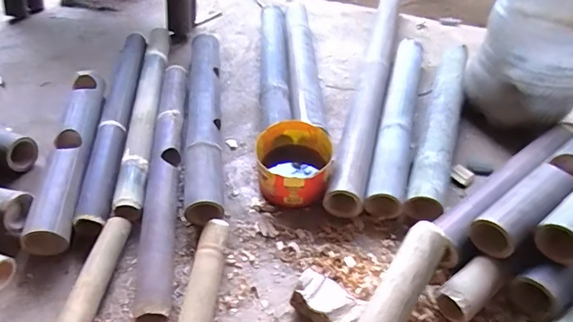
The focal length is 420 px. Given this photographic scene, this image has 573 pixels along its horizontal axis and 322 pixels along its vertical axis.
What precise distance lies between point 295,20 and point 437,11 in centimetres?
78.0

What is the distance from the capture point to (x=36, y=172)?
890 millimetres

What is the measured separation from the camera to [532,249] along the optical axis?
0.65 meters

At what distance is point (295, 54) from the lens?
1005mm

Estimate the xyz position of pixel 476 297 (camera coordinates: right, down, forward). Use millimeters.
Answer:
(285, 205, 628)

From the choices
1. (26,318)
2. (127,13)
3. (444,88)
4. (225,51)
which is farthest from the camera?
(127,13)

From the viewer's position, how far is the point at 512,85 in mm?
861

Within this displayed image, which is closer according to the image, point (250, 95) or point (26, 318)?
point (26, 318)

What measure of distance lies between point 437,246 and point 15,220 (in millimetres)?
725

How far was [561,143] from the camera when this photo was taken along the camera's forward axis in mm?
795

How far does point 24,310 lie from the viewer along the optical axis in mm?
674

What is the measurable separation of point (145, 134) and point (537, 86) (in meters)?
0.81

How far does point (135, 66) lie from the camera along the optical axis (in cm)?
102.5

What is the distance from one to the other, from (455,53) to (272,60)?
43.9cm

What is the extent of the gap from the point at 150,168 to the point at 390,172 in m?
0.46

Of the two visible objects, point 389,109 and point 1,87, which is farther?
point 1,87

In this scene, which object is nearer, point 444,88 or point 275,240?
point 275,240

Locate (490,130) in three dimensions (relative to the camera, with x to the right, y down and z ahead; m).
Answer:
(0.451, -0.069, 0.923)

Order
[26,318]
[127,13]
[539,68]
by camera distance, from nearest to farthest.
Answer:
[26,318] → [539,68] → [127,13]

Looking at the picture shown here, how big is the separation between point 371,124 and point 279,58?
0.910 feet

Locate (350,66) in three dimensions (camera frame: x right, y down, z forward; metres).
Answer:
(0.167, -0.246, 1.080)

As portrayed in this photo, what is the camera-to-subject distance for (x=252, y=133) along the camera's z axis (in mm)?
927

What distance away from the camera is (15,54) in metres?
1.21
